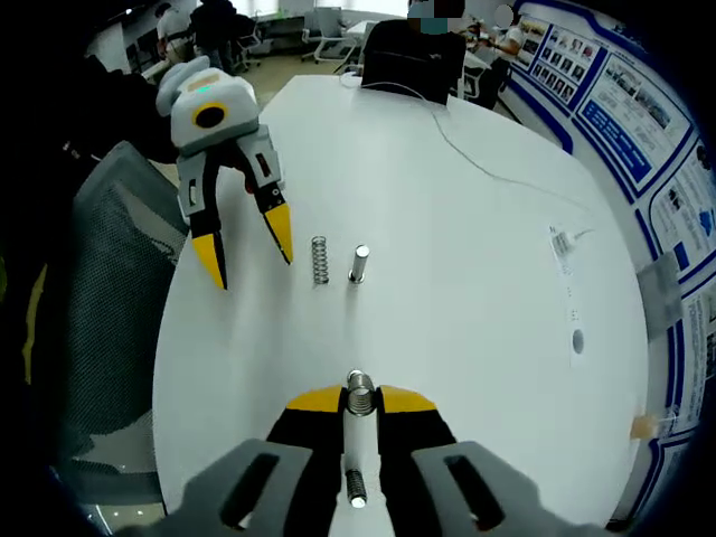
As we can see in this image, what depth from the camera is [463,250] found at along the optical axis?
284mm

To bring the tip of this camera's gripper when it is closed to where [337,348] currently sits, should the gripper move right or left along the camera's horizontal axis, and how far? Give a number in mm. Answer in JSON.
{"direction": "left", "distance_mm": 28}

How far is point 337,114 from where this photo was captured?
38.3 cm

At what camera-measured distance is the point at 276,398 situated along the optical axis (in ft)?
0.636

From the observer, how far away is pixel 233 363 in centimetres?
20.1

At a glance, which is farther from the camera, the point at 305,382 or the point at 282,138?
the point at 282,138

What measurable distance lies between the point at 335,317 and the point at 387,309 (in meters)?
0.055

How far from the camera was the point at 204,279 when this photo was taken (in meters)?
0.230

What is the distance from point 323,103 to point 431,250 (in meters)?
0.397

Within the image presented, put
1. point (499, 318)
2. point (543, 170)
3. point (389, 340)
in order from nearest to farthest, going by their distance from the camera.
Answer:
point (389, 340), point (499, 318), point (543, 170)

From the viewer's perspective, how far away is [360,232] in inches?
10.85

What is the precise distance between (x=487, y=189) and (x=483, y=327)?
0.240 meters

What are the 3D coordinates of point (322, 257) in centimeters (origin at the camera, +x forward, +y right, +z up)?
(24.9, -4.2, 2.0)

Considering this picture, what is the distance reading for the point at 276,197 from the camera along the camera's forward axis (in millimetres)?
176

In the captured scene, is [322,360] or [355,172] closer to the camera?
[322,360]

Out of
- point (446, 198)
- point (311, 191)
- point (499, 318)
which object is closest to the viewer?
point (499, 318)

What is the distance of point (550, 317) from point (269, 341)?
0.374 m

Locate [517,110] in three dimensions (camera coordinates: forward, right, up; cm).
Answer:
(215.2, 219.0, 234.9)

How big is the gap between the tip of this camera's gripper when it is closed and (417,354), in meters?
0.116

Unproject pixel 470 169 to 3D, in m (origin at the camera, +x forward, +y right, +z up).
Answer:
(0.359, 0.193, 0.191)

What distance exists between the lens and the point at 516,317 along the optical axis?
256mm

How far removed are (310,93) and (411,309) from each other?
0.528 m

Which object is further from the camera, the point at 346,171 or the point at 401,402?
the point at 346,171

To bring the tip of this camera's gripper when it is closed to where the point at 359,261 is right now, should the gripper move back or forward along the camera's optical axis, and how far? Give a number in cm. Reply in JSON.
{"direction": "forward", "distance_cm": 8.0}

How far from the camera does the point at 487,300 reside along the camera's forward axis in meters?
0.260

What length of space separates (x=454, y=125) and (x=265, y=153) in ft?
1.480

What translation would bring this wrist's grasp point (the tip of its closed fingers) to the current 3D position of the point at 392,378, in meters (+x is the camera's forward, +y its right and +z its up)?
(0.089, 0.025, -0.038)
